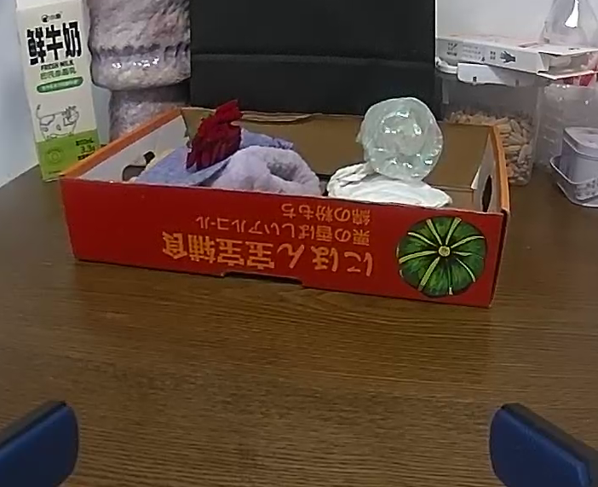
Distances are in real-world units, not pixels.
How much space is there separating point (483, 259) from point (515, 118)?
26.8 cm

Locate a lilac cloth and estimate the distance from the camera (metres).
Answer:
[243,168], 0.454 metres

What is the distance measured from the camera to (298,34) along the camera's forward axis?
60.7 cm

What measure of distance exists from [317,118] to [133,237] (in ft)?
0.806

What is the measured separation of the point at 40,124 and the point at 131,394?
417mm

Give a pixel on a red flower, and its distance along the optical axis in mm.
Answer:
[215,138], 479 mm

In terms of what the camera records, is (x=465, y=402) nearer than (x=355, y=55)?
Yes

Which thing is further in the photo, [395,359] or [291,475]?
[395,359]

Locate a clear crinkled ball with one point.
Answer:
(402, 138)

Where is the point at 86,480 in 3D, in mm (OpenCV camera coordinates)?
(-102, 113, 277)

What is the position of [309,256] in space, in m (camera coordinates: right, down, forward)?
(0.007, 0.009, 0.429)

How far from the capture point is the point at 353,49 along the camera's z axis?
59.8cm

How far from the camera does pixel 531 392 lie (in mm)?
333

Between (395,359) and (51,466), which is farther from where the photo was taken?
(395,359)

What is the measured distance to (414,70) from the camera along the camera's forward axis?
0.590 meters

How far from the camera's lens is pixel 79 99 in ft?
2.133

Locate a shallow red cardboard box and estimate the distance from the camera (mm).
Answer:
[285,240], 428 mm

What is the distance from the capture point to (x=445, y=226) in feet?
1.293

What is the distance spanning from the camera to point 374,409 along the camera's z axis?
1.069 ft

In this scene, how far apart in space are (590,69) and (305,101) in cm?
29.7

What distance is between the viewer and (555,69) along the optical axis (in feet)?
1.774
